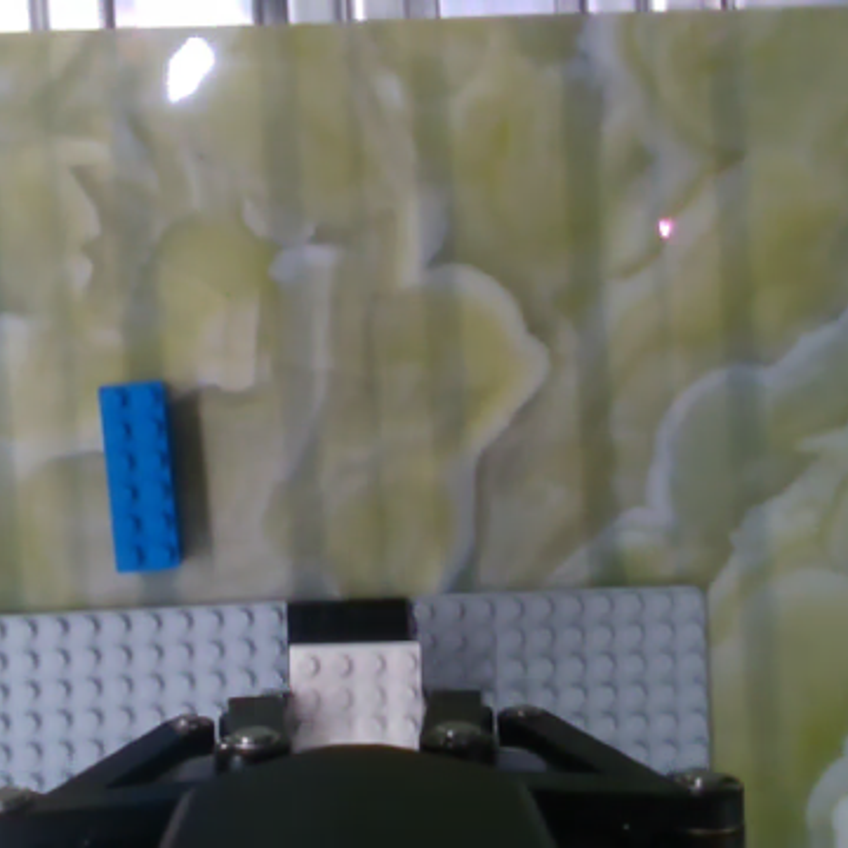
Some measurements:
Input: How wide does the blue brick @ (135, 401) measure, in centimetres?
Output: 1.6 cm
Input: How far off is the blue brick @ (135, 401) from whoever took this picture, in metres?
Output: 0.272 m
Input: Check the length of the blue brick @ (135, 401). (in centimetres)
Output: 4.8 cm
